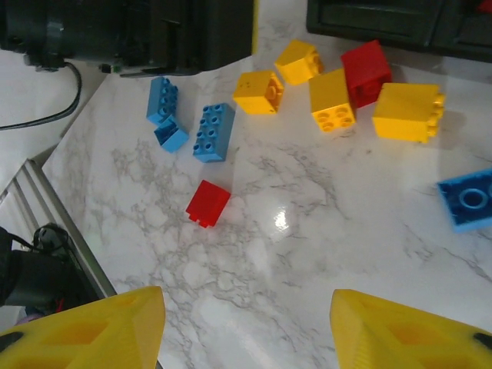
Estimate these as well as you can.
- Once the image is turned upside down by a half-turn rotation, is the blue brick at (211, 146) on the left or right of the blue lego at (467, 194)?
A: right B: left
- A
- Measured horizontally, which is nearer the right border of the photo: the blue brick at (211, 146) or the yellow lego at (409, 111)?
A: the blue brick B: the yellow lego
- B
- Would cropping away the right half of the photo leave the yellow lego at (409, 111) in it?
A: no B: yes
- A
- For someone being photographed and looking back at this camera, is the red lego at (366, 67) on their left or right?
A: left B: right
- A
